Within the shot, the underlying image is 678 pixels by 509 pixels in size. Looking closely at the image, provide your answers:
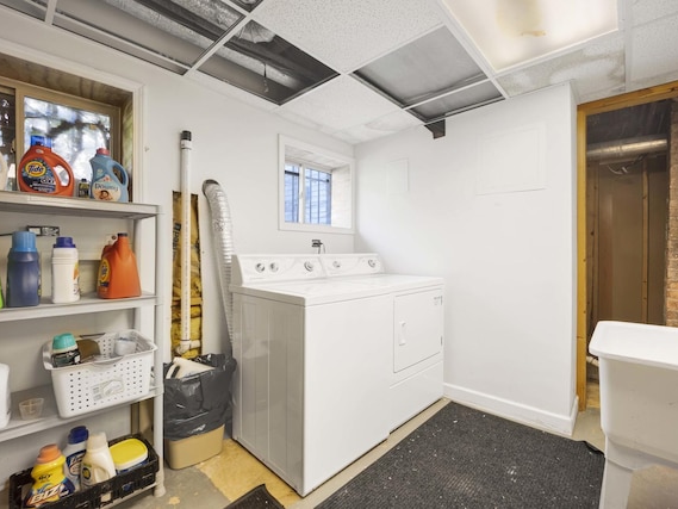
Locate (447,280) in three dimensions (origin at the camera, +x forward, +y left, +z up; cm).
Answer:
(251, -88, -21)

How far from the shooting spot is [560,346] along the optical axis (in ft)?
6.63

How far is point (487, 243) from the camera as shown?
2.31m

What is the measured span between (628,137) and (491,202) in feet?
6.81

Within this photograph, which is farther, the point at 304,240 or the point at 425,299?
the point at 304,240

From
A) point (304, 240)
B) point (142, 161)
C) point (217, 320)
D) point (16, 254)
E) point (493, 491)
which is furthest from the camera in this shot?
point (304, 240)

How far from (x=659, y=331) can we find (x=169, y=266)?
2502 millimetres

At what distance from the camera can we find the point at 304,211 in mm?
3014

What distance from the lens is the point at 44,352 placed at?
1505 millimetres

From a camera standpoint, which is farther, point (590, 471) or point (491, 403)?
point (491, 403)

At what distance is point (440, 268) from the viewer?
255 centimetres

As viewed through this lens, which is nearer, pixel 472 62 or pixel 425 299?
pixel 472 62

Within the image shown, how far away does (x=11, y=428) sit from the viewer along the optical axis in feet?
3.91

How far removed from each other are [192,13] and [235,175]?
3.11 ft

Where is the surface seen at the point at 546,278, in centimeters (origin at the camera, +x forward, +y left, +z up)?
(206, -138, -16)

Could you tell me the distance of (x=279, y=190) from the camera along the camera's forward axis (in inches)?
97.9

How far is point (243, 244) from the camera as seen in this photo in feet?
7.54

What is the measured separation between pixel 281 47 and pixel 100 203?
1.25 meters

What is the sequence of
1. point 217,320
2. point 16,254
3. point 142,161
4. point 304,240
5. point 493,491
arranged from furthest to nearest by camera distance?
point 304,240
point 217,320
point 142,161
point 493,491
point 16,254

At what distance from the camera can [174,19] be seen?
60.1 inches

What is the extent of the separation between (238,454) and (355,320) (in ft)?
3.48

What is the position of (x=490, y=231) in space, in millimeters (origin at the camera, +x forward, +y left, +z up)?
(2294, -1120, 166)

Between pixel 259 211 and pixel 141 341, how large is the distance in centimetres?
117
